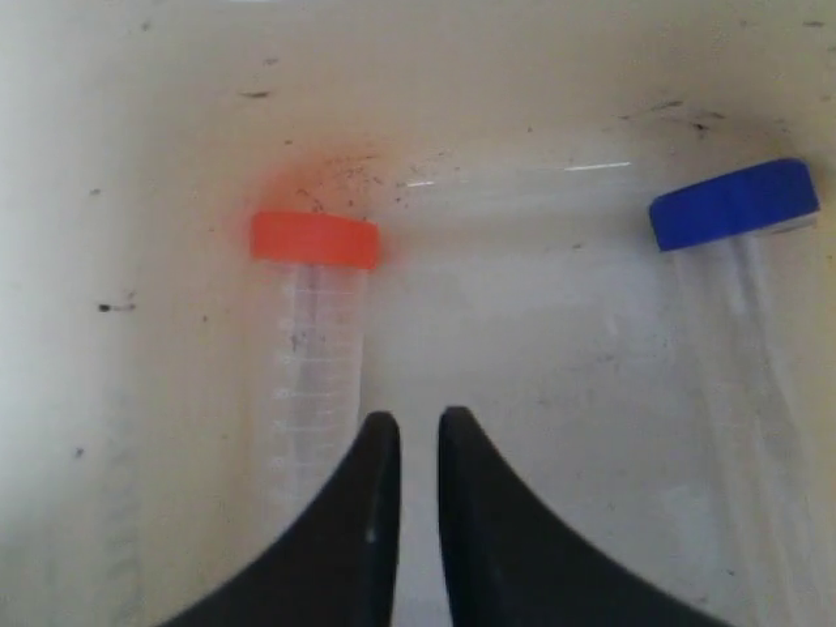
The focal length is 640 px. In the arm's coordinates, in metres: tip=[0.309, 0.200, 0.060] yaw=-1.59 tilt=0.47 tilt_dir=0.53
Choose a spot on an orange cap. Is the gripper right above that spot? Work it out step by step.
Orange cap: at (282, 235)
Going straight down, the gripper lands at: (463, 410)
Gap right in the image: about -0.044 m
Gap up in the image: about 0.046 m
Image right, in the arm's axes = (cos(yaw), sin(yaw)) = (cos(-1.59), sin(-1.59)) = (-0.019, -1.000)
Image up, in the arm's axes = (-sin(yaw), cos(yaw)) = (1.000, -0.019)
Move = gap right * image right + gap up * image up = -0.044 * (-0.019, -1.000) + 0.046 * (1.000, -0.019) = (0.047, 0.043) m
Target = tip + move = (0.309, 0.200) + (0.047, 0.043) = (0.356, 0.243) m
Length of the move = sqrt(0.047^2 + 0.043^2) = 0.064 m
Lined up (within 0.02 m)? 0.064 >= 0.02, so no
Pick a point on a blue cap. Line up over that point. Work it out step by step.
Blue cap: at (773, 192)
Going straight down, the gripper lands at: (463, 410)
Gap right in the image: about 0.070 m
Gap up in the image: about 0.054 m
Image right, in the arm's axes = (cos(yaw), sin(yaw)) = (cos(-1.59), sin(-1.59)) = (-0.019, -1.000)
Image up, in the arm's axes = (-sin(yaw), cos(yaw)) = (1.000, -0.019)
Move = gap right * image right + gap up * image up = 0.070 * (-0.019, -1.000) + 0.054 * (1.000, -0.019) = (0.053, -0.071) m
Target = tip + move = (0.309, 0.200) + (0.053, -0.071) = (0.362, 0.129) m
Length of the move = sqrt(0.053^2 + (-0.071)^2) = 0.089 m
Already lined up (within 0.02 m)? 0.089 >= 0.02, so no
